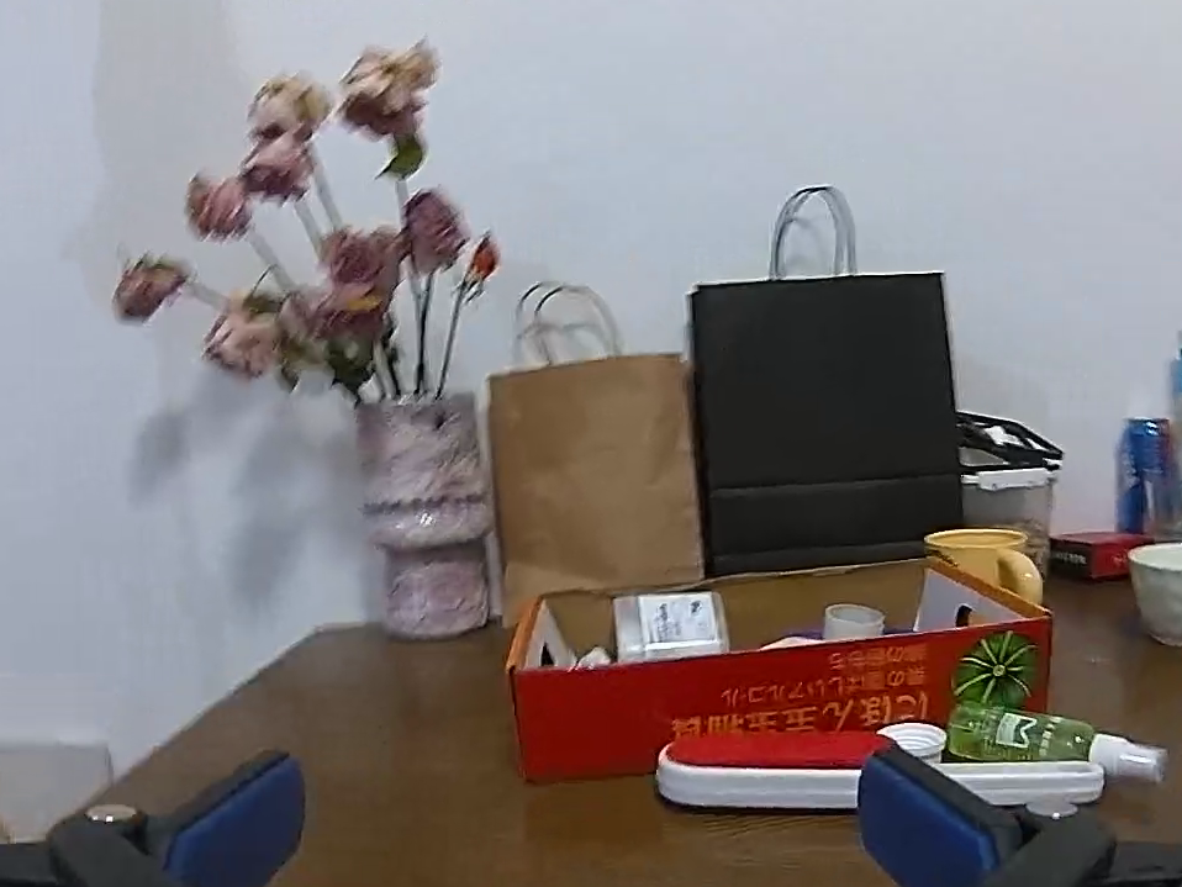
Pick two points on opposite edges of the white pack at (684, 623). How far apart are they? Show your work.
Physical size ~ 8.4 cm
Opposite edges: (615, 630), (724, 620)
Size in the image = sqrt((724 - 615)**2 + (630 - 620)**2) = 109 px
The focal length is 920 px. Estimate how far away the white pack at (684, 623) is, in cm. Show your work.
Distance from the camera = focal length * physical size / size in the image = 920 * 8.4 / 109 = 70.9 cm
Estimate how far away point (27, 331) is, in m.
1.02
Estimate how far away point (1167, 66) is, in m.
0.88
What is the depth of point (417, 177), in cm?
97.0
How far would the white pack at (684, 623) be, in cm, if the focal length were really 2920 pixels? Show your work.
Distance from the camera = focal length * physical size / size in the image = 2920 * 8.4 / 109 = 225.0 cm
